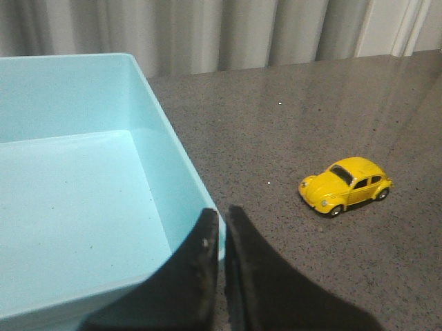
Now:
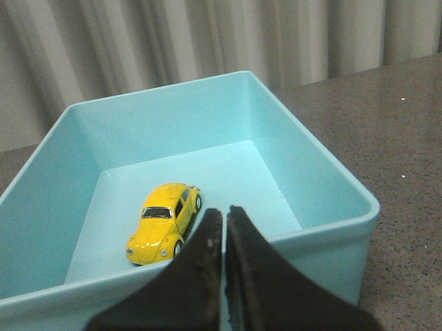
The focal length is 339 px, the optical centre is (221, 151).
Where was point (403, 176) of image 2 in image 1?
[269, 182]
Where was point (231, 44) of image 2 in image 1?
[117, 16]
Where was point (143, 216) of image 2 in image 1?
out of view
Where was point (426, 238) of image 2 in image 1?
[279, 248]
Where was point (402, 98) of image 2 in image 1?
[279, 103]
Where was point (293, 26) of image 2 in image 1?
[188, 10]
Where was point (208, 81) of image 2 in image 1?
[79, 59]
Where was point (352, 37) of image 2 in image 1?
[244, 33]
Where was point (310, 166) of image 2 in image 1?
[177, 180]
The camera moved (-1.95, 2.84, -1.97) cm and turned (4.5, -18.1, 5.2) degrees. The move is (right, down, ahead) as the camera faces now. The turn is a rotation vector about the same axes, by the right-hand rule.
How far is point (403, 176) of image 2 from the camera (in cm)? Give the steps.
Same point in image 1: (269, 182)
Lens distortion: small
Corrected for the turn = (269, 182) rotated by (-4.5, 18.1, -5.2) degrees = (393, 204)
Parallax in y = 204 - 176 = 28 px
Pixels from centre = 204 - 151 = 53 px
Depth = (focal length · move down - pixels from centre · move ahead) / parallax = (339 · 2.84 - 53 · (-1.97)) / 28 = (962.76 - (-104.41)) / 28 = 1067.17 / 28 = 38.1 cm
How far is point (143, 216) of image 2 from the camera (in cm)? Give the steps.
Same point in image 1: out of view, so can't triangulate
Depth by eye ≈ 29.6 cm
